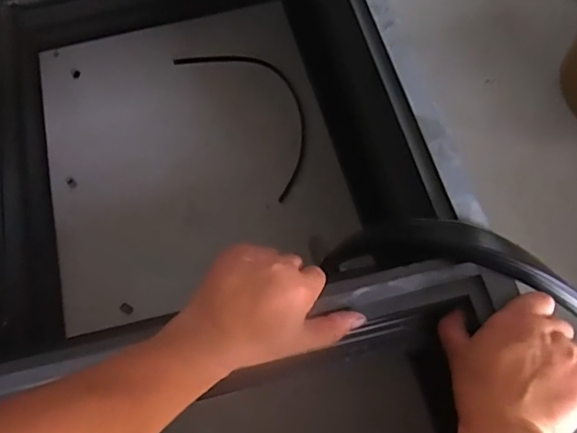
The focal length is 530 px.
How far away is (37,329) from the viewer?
73.7 cm

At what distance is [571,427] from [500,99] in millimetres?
740

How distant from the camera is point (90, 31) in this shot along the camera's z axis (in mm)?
1062

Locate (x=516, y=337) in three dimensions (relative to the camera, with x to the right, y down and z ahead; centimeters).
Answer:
(16.2, 8.6, 38.1)

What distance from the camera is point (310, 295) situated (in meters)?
0.405

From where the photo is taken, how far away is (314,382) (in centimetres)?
77.4

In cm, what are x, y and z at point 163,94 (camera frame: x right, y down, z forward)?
(-23.3, -22.7, 97.5)

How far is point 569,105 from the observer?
0.963m

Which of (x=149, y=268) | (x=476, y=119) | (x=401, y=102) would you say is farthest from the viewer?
(x=476, y=119)

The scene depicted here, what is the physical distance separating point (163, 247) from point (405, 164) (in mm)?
487

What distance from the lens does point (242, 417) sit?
30.02 inches

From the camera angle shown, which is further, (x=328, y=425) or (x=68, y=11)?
(x=68, y=11)

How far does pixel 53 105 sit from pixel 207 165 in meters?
0.327

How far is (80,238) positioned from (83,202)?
67mm

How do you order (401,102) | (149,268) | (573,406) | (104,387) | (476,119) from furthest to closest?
(476,119) → (149,268) → (401,102) → (573,406) → (104,387)

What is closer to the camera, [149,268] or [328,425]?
[328,425]

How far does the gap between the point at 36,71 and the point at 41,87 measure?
0.041 meters

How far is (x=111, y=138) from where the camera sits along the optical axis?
3.072ft

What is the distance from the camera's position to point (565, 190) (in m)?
0.927

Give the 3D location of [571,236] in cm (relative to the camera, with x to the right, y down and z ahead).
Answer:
(47.8, 3.3, 90.9)

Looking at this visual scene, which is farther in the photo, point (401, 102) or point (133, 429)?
point (401, 102)

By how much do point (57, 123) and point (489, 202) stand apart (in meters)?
0.792

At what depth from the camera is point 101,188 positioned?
0.900 m
